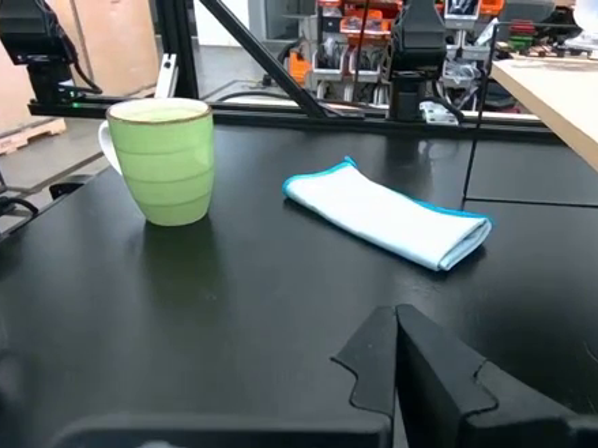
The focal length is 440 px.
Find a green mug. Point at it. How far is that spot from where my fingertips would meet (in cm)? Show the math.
Where the fingertips would meet: pixel (395, 318), depth ≈ 10.9 cm
Green mug: pixel (158, 130), depth ≈ 37.5 cm
Ahead = object depth - fingertip depth = 37.5 - 10.9 = 26.6 cm
Right of the fingertips ≈ -17.7 cm
Down from the fingertips ≈ -11.5 cm
Total distance = √(ahead² + right² + down²) = √(26.6² + (-17.7)² + (-11.5)²) = 34.0 cm
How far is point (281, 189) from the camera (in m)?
0.53
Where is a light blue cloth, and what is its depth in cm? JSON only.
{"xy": [424, 232], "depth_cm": 42.1}
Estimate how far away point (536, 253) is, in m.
0.41
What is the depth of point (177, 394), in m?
0.27
